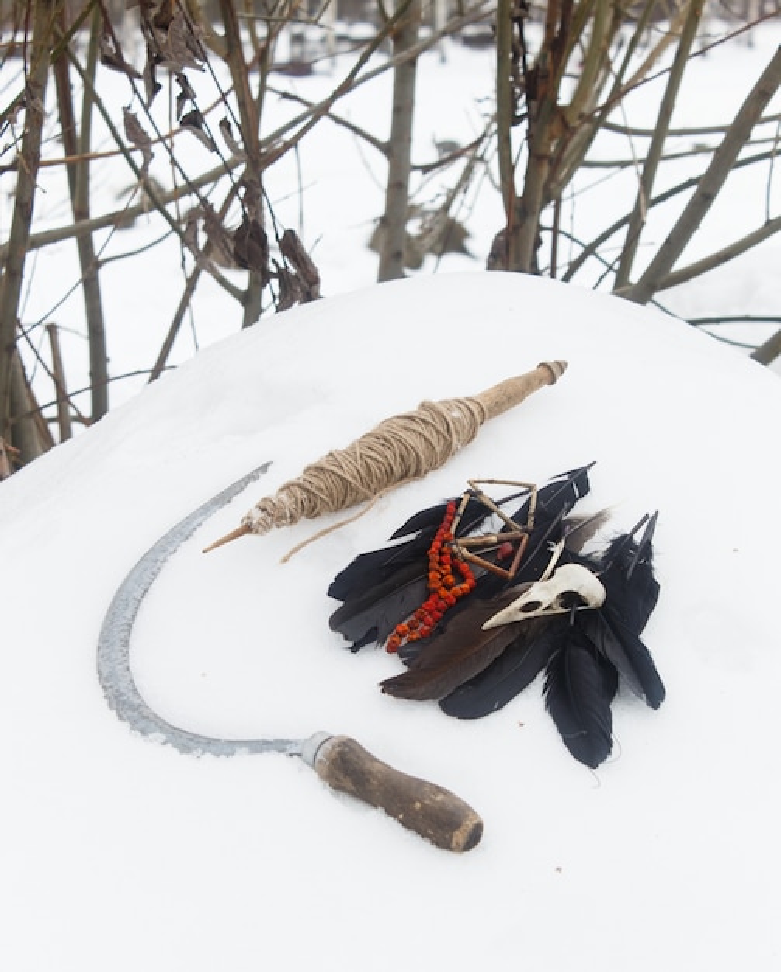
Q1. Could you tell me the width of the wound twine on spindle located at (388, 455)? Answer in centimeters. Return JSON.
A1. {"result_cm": 4.6}

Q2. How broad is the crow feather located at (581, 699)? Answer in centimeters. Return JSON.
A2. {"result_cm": 4.5}

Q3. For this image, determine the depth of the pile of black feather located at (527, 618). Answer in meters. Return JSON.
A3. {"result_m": 1.028}

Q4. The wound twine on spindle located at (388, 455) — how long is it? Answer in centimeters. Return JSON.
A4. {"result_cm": 30.3}

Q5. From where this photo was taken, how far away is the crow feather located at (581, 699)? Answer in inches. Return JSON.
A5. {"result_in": 38.4}

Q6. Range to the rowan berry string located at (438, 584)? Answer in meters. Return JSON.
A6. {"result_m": 1.061}

